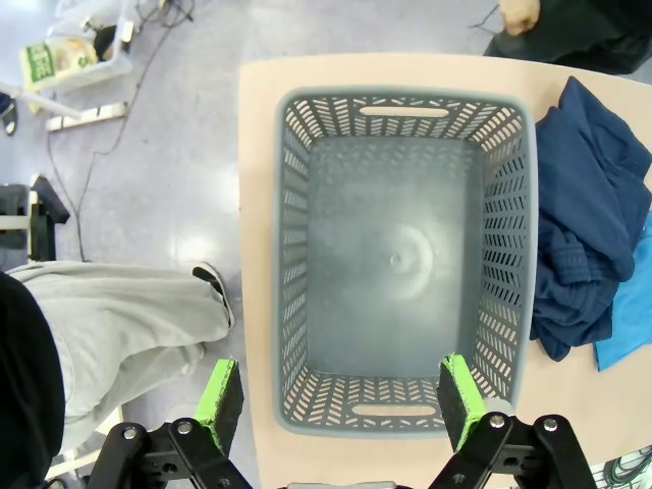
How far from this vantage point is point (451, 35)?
1.183m

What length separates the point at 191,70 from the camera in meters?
1.297

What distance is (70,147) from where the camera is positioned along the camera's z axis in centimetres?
137.5

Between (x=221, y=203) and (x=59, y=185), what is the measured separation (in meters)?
0.870

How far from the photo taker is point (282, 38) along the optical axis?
4.112 ft

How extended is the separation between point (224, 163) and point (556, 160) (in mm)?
1166

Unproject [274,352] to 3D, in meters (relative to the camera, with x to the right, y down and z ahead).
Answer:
(-0.043, 0.090, 0.302)

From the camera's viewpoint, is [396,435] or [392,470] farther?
[392,470]

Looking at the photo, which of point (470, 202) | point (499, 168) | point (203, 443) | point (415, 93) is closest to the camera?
point (203, 443)

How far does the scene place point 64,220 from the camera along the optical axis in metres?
1.369

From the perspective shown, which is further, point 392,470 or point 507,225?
point 392,470

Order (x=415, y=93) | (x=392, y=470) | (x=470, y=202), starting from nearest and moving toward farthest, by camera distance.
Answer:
(x=415, y=93)
(x=470, y=202)
(x=392, y=470)

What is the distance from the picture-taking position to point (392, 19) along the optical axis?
1205mm

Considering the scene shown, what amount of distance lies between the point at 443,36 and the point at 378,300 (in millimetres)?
1212

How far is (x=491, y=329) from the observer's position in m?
0.354

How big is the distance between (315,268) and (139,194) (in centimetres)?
119.9

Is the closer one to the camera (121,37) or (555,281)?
(555,281)

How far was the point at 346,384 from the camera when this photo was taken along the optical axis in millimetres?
397

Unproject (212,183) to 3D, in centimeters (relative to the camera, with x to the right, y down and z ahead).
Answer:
(-41.4, -22.7, 130.0)

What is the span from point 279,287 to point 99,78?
161.4 centimetres

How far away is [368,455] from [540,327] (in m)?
0.273

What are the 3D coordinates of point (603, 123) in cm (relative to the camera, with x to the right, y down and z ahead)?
(32.0, -14.0, 32.2)

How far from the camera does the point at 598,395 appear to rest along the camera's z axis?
1.288 feet
